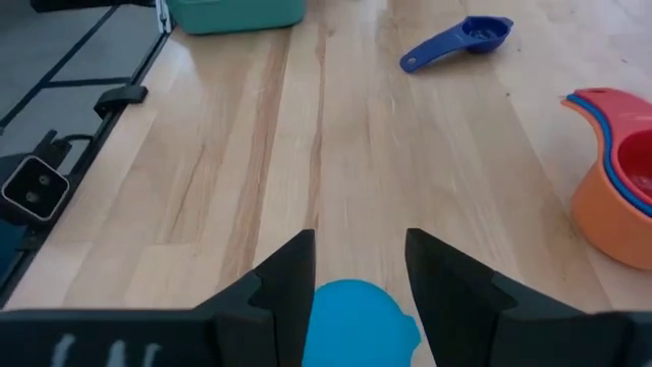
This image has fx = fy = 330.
fingertips to the orange cup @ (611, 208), forward component along the approach axis only?
Options: 31.9 cm | 16.4 cm | 8.4 cm
Answer: 8.4 cm
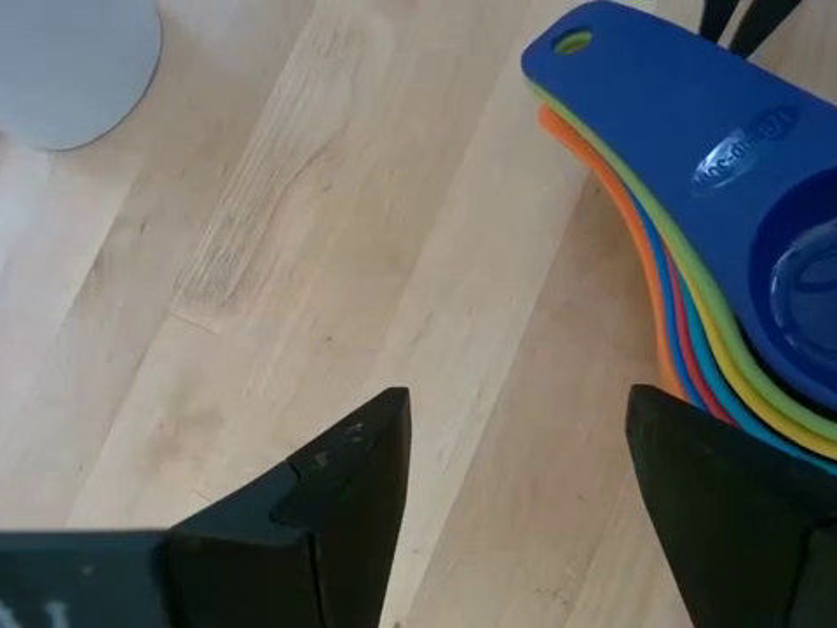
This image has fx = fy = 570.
fingertips to the white pot @ (39, 70), forward component along the approach axis only?
Options: 59.1 cm | 7.4 cm | 14.7 cm | 29.5 cm
Answer: 14.7 cm
